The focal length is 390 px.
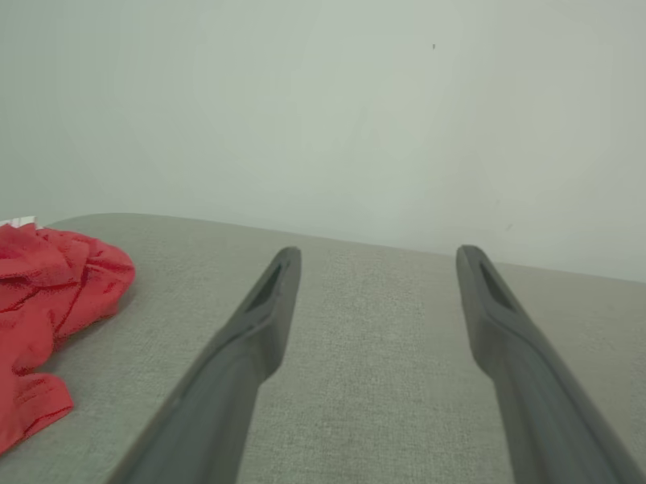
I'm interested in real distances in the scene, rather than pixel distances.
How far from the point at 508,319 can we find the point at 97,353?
0.910ft

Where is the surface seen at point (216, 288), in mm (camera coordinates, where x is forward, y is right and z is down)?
(347, -90, 40)

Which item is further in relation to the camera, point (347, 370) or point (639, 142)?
point (639, 142)

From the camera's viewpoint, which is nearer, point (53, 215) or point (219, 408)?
point (219, 408)

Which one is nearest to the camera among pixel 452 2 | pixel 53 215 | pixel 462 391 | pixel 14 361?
pixel 14 361

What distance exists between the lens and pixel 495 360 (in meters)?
0.08

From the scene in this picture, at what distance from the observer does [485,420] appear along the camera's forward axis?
0.778ft

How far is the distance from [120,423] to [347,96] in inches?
18.40

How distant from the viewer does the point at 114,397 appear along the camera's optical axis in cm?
24.3

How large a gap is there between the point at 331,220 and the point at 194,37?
31.4 centimetres

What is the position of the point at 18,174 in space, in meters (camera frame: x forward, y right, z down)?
(0.650, -0.469, -0.105)

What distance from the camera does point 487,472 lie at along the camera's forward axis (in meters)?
0.21

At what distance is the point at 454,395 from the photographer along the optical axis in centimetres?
25.3

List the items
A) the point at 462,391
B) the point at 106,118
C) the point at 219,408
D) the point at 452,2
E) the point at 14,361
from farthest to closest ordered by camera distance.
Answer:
the point at 106,118 → the point at 452,2 → the point at 462,391 → the point at 14,361 → the point at 219,408

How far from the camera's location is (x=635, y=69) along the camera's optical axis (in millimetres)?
485

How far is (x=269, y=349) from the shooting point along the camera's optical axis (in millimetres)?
82

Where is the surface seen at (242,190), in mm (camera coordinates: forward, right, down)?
(621, -121, -81)

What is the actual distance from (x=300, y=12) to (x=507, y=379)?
1.822 ft

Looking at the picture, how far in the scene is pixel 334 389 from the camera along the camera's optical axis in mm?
254

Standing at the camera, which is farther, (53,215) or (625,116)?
(53,215)

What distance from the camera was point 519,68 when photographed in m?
0.51

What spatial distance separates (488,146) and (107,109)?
0.56 metres

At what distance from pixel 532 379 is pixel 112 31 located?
657 millimetres
